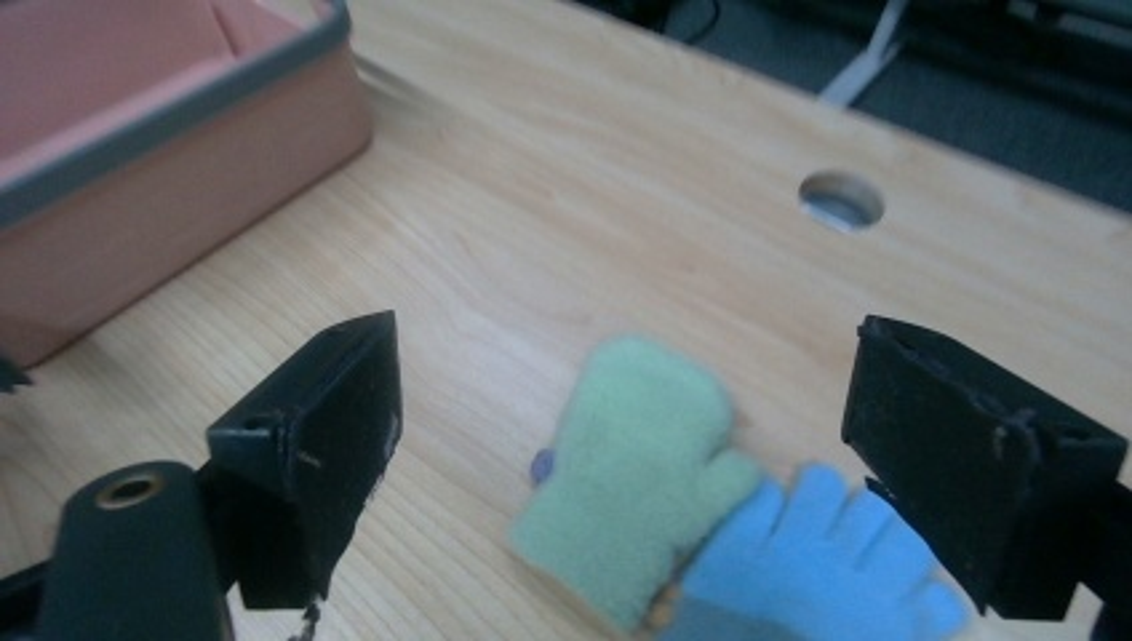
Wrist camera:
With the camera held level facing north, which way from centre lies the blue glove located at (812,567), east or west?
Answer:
east
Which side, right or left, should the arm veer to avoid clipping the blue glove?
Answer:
left
